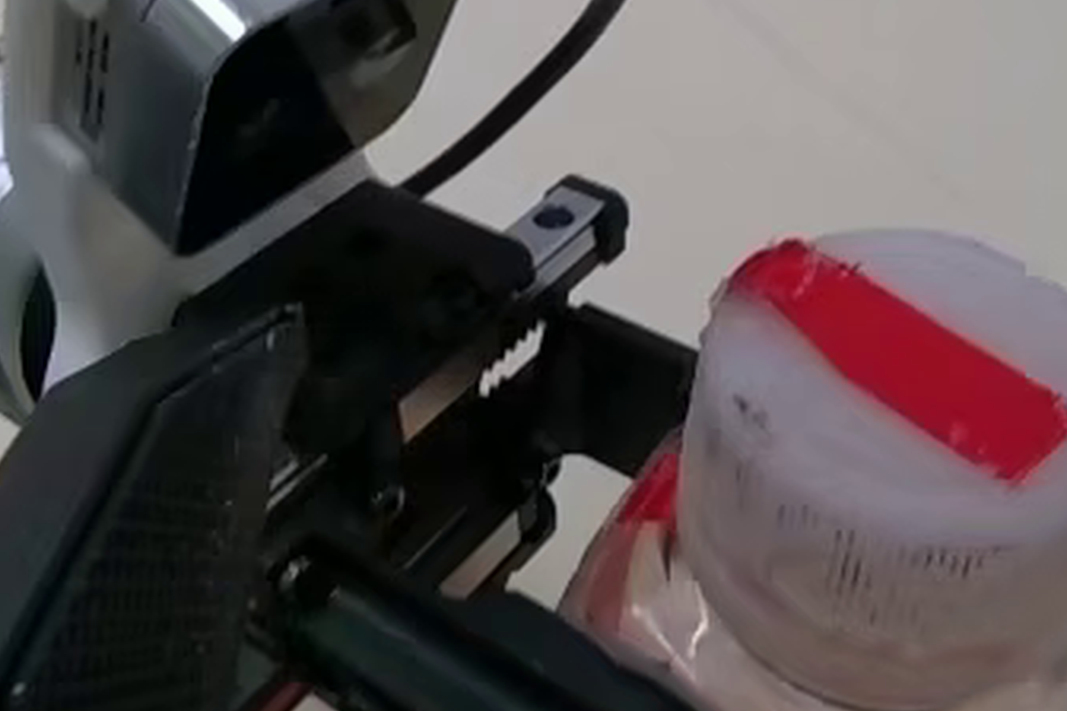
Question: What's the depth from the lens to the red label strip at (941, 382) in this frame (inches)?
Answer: Roughly 4.1 inches

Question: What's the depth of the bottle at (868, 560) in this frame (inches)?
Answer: Roughly 3.9 inches

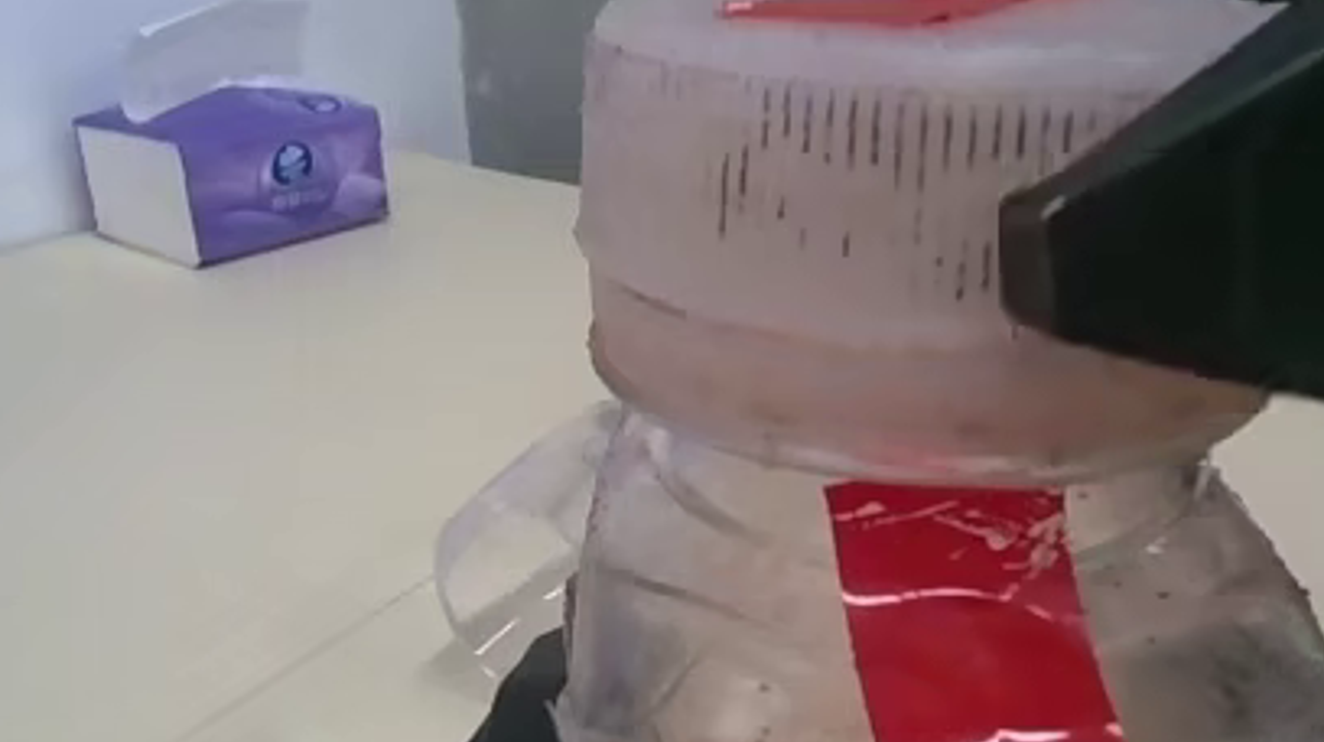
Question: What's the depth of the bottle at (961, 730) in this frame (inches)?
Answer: Roughly 2.3 inches

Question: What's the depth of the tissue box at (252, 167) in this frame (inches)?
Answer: Roughly 24.3 inches

